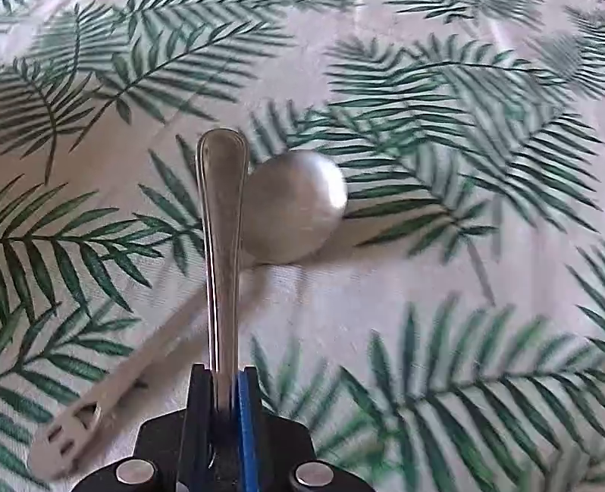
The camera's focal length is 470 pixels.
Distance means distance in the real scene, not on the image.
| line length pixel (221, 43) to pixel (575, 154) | 8.8 inches. |
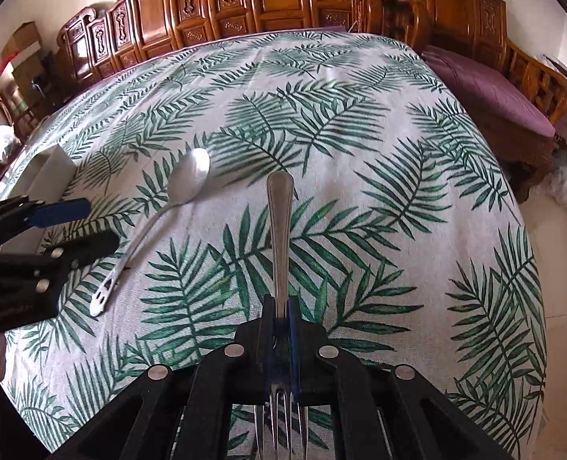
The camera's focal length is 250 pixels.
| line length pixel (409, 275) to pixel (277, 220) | 3.5 inches. |
